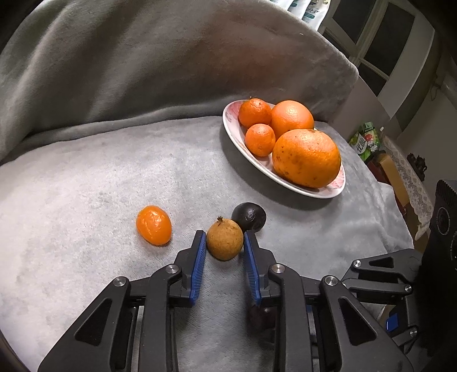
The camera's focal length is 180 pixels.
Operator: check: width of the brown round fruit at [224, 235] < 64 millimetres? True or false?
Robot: true
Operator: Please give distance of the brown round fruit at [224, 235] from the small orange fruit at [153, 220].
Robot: approx. 47 millimetres
